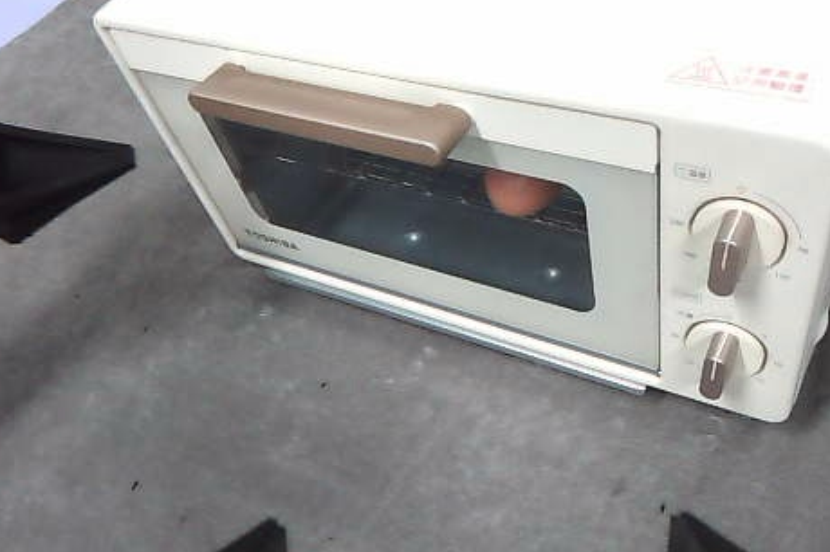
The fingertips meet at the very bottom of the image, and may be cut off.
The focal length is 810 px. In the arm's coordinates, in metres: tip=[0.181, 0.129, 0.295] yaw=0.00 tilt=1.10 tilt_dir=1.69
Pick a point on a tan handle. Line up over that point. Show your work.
Tan handle: pixel (408, 132)
Going straight down, the gripper lands: below the picture
Error right in the picture ≈ -0.046 m
Error up in the picture ≈ 0.222 m
Picture right, in the arm's axes = (cos(yaw), sin(yaw)) = (cos(0.00), sin(0.00)) = (1.000, 0.000)
Picture up, in the arm's axes = (-sin(yaw), cos(yaw)) = (0.000, 1.000)
Move = error right * picture right + error up * picture up = -0.046 * (1.000, 0.000) + 0.222 * (0.000, 1.000) = (-0.046, 0.222) m
New position = tip + move = (0.181, 0.129) + (-0.046, 0.222) = (0.135, 0.351) m
Distance to move = sqrt((-0.046)^2 + 0.222^2) = 0.227 m
Lined up to begin with (within 0.02 m)? 0.227 >= 0.02, so no
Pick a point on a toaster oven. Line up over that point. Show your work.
Toaster oven: pixel (580, 147)
Going straight down, the gripper lands: below the picture
Error right in the picture ≈ 0.021 m
Error up in the picture ≈ 0.212 m
Picture right, in the arm's axes = (cos(yaw), sin(yaw)) = (cos(0.00), sin(0.00)) = (1.000, 0.000)
Picture up, in the arm's axes = (-sin(yaw), cos(yaw)) = (0.000, 1.000)
Move = error right * picture right + error up * picture up = 0.021 * (1.000, 0.000) + 0.212 * (0.000, 1.000) = (0.021, 0.212) m
New position = tip + move = (0.181, 0.129) + (0.021, 0.212) = (0.202, 0.341) m
Distance to move = sqrt(0.021^2 + 0.212^2) = 0.213 m
Lined up to begin with (within 0.02 m)? 0.213 >= 0.02, so no
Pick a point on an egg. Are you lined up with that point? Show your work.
Egg: pixel (516, 195)
Going straight down, the gripper lands: below the picture
Error right in the picture ≈ -0.014 m
Error up in the picture ≈ 0.263 m
Picture right, in the arm's axes = (cos(yaw), sin(yaw)) = (cos(0.00), sin(0.00)) = (1.000, 0.000)
Picture up, in the arm's axes = (-sin(yaw), cos(yaw)) = (0.000, 1.000)
Move = error right * picture right + error up * picture up = -0.014 * (1.000, 0.000) + 0.263 * (0.000, 1.000) = (-0.014, 0.263) m
New position = tip + move = (0.181, 0.129) + (-0.014, 0.263) = (0.167, 0.392) m
Distance to move = sqrt((-0.014)^2 + 0.263^2) = 0.263 m
Lined up (within 0.02 m)? 0.263 >= 0.02, so no
